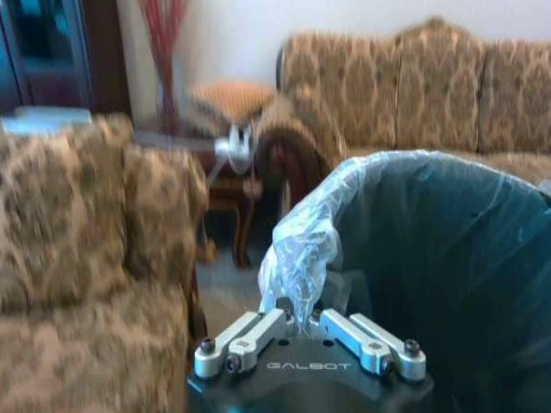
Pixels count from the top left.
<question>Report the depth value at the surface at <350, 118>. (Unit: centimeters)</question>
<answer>192.2 cm</answer>
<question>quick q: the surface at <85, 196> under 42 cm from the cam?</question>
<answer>no</answer>
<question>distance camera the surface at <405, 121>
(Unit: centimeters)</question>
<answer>192.7 cm</answer>
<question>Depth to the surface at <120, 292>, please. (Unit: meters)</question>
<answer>0.860 m</answer>
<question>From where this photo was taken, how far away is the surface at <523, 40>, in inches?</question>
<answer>81.0 in</answer>
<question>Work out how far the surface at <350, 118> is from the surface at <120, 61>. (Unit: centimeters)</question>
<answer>165.5 cm</answer>
